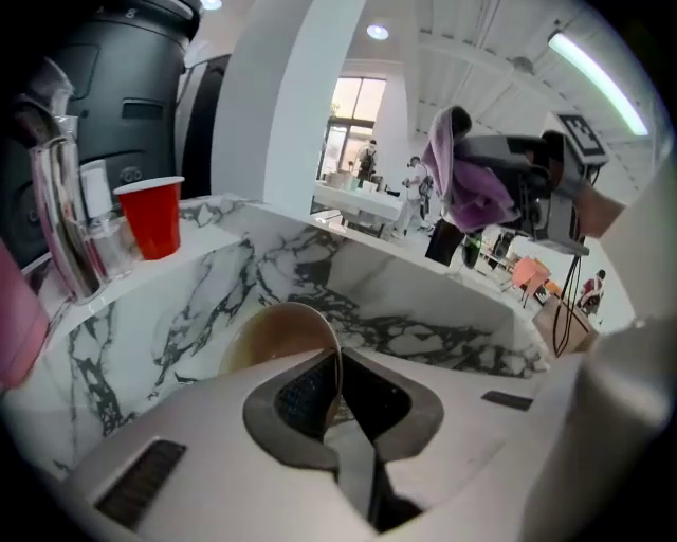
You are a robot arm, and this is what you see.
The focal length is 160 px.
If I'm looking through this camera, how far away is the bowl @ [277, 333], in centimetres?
12.7 centimetres
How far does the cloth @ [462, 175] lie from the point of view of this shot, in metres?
0.118 metres
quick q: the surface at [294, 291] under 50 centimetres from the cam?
yes
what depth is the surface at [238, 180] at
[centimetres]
31.1 centimetres
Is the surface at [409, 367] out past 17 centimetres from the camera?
no
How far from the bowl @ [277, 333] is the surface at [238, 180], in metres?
0.371 metres
